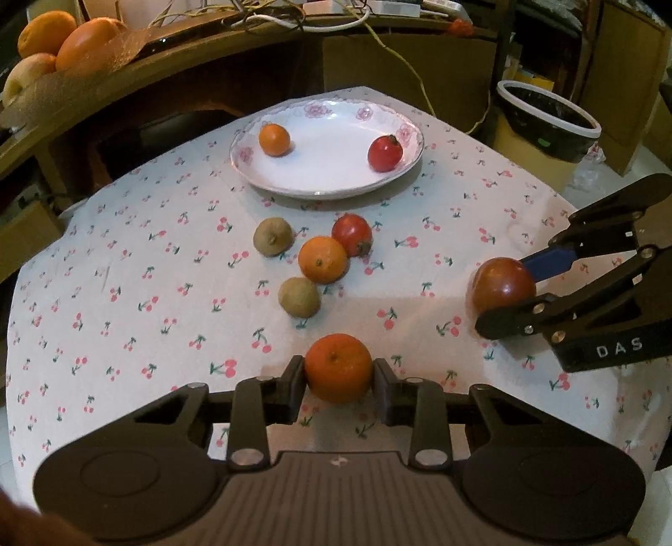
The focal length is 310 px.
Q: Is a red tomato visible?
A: yes
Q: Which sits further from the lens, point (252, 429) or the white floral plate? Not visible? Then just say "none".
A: the white floral plate
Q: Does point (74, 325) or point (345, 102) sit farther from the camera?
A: point (345, 102)
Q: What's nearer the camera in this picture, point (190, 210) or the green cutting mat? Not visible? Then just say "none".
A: none
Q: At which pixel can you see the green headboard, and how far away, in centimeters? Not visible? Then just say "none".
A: none
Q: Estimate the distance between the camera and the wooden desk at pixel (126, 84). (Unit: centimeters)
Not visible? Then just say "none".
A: 22.7 centimetres
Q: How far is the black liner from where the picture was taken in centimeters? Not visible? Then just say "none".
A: 46.4 centimetres
